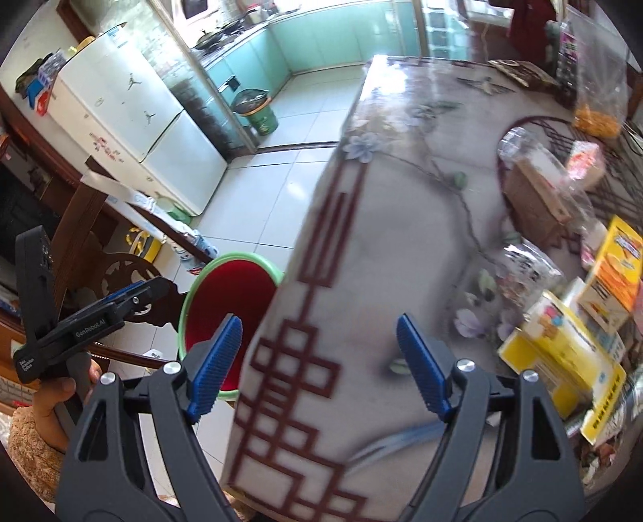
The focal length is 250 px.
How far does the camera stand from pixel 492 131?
28.0cm

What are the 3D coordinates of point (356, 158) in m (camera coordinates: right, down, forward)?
(0.050, -0.130, 0.328)

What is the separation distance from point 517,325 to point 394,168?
0.784 feet

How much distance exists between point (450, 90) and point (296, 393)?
0.538 m

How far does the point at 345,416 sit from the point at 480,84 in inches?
23.52

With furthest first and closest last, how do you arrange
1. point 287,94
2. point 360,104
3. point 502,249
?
1. point 287,94
2. point 360,104
3. point 502,249

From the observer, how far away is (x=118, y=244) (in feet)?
6.313

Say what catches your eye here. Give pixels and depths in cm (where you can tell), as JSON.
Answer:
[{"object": "orange snack bag", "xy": [599, 117]}, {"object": "table", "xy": [402, 241], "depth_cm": 25.4}, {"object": "brown carton", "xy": [535, 193]}]

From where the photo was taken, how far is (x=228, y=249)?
4.475 feet

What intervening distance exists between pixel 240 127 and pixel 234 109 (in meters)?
0.252

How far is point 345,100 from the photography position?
1711mm

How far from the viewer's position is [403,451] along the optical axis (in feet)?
0.523

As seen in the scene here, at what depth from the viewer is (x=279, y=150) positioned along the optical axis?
1.635 m

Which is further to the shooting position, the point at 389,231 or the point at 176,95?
the point at 176,95

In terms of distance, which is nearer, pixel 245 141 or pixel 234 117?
pixel 234 117

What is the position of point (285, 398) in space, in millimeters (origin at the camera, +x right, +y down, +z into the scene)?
(-35, 148, 216)

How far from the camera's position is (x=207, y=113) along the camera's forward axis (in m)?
1.432

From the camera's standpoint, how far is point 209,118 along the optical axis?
1482 millimetres
